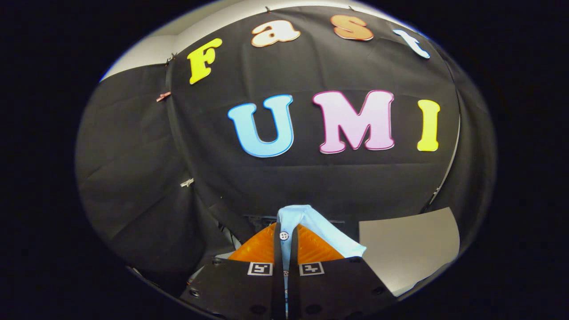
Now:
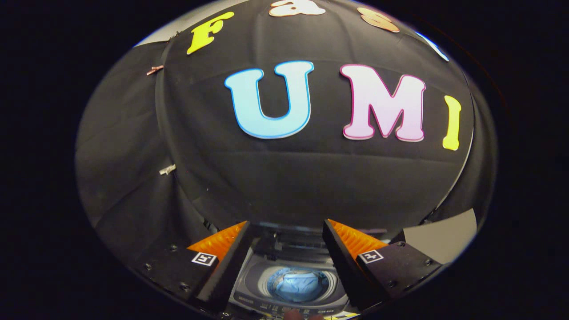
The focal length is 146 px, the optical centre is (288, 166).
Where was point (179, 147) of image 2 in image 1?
[196, 165]
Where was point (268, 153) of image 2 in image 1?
[266, 167]
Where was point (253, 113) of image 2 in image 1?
[252, 139]
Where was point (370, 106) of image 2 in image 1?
[339, 126]
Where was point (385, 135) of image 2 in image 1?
[355, 147]
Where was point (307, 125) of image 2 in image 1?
[292, 146]
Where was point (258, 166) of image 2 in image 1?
[260, 177]
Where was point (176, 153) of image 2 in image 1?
[193, 169]
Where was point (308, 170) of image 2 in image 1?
[297, 179]
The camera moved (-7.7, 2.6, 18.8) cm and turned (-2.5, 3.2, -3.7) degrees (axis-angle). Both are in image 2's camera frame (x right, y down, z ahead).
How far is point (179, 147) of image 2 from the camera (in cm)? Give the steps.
Same point in image 1: (196, 165)
Lens distortion: too large to triangulate
Estimated depth ≈ 66.0 cm
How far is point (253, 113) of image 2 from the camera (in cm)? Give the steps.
Same point in image 1: (252, 139)
Lens distortion: too large to triangulate
Estimated depth ≈ 51.2 cm
